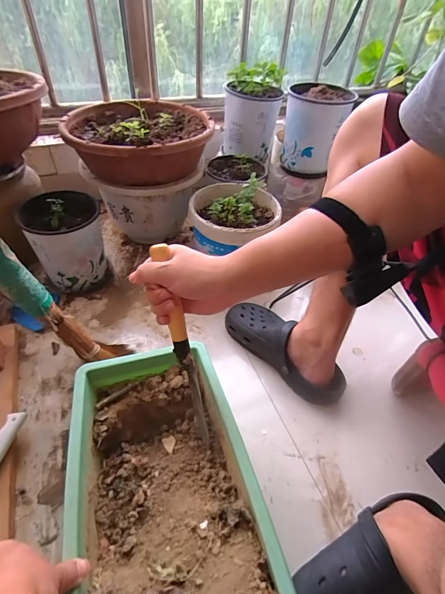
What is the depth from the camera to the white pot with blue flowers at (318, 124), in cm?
82.3
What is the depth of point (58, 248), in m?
0.655
